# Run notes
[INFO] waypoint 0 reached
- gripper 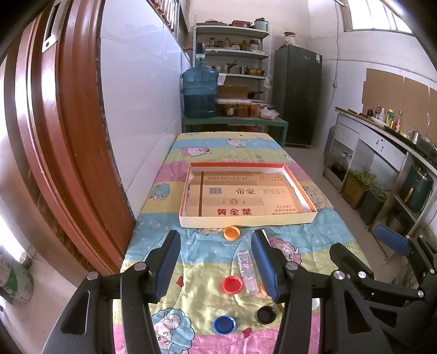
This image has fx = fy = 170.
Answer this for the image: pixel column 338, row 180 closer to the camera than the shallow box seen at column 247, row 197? nope
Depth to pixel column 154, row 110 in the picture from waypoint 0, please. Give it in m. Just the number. 0.47
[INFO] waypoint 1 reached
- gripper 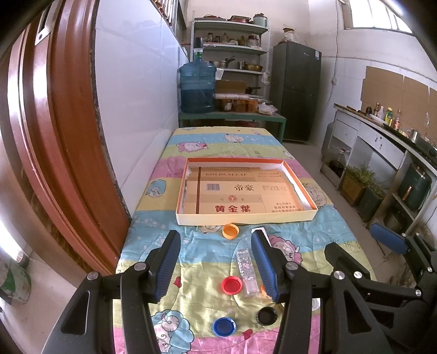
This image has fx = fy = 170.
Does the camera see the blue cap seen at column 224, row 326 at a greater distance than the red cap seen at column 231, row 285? nope
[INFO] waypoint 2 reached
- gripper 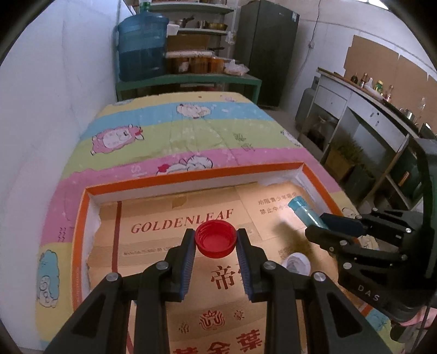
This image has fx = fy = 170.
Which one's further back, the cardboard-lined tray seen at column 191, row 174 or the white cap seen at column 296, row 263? cardboard-lined tray
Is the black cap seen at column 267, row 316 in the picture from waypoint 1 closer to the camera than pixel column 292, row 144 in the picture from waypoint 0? yep
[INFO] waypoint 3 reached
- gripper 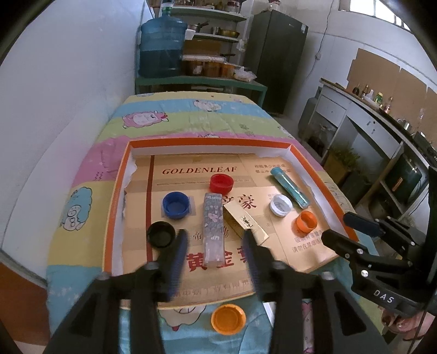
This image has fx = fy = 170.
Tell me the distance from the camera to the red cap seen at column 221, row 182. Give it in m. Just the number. 0.22
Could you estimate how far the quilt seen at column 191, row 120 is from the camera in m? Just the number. 0.37
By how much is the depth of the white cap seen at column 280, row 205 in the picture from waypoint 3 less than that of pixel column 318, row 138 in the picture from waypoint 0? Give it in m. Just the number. 1.91
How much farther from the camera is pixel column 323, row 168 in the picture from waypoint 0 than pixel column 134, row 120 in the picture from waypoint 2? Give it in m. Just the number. 1.34
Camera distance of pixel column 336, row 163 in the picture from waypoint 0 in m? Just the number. 1.39
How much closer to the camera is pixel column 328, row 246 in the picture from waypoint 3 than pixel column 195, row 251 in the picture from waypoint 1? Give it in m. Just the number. 0.14
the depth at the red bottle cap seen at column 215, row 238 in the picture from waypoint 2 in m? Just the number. 0.12
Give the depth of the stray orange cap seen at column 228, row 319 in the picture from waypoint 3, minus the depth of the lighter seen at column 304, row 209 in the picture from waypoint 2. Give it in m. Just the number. -0.04
